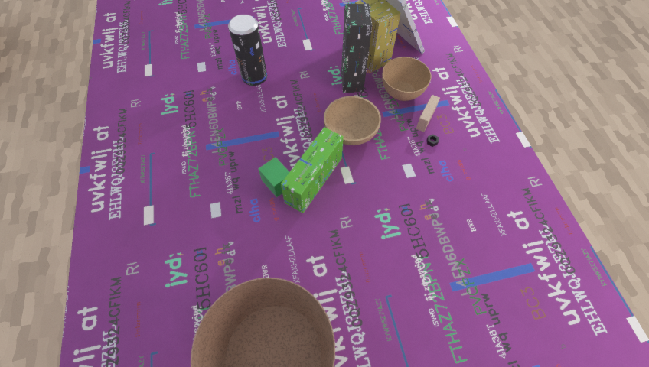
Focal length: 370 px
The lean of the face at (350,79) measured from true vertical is 0°.
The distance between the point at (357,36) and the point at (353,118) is 15 cm.
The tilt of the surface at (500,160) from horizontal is 0°.
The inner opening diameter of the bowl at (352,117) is 10 cm.
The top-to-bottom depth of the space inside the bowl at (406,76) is 5 cm.
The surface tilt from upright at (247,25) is 89°.
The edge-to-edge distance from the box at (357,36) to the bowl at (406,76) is 3 cm.
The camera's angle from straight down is 29°.
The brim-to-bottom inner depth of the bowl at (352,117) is 3 cm.
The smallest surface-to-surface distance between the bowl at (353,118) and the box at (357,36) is 4 cm.
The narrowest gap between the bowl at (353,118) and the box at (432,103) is 7 cm.
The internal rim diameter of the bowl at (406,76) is 9 cm.
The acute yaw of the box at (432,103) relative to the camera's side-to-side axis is 62°.
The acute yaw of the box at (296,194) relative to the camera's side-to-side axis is 58°.
